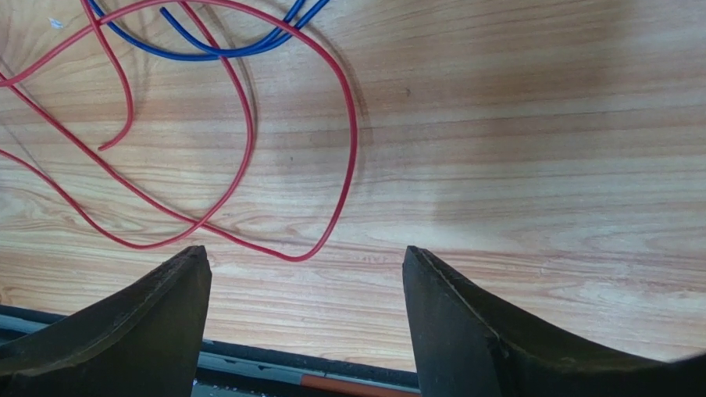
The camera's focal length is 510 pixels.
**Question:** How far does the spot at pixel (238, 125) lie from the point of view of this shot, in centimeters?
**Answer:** Roughly 16.4 centimeters

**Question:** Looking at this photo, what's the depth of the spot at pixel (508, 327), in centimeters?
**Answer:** Roughly 8.6 centimeters

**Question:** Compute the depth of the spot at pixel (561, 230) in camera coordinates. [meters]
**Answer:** Roughly 0.153 meters

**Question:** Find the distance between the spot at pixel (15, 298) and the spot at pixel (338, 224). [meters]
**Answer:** Roughly 0.240 meters

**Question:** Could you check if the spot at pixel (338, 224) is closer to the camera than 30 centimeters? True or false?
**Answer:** True

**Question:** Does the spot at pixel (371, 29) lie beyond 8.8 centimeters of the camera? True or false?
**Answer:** True

